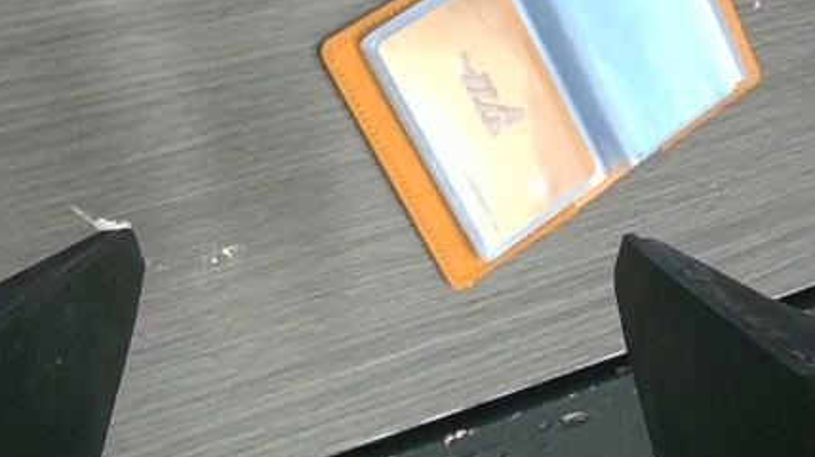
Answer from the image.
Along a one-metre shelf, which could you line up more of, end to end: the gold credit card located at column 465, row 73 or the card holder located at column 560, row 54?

the gold credit card

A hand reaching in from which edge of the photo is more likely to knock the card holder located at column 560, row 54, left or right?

right

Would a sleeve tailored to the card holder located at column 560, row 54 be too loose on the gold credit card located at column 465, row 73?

yes

